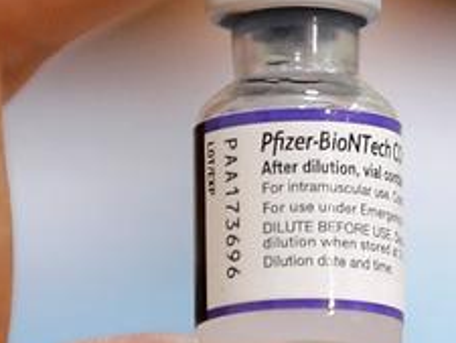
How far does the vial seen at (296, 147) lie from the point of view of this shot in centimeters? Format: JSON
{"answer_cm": 19.1}

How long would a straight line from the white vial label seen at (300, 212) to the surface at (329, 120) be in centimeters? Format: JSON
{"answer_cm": 0.7}

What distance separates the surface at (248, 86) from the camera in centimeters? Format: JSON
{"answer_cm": 19.9}

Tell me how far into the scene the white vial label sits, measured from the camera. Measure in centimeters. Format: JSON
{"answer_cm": 19.0}

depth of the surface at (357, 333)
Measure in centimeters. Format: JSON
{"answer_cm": 19.7}

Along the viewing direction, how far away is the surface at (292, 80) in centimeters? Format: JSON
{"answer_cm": 19.8}

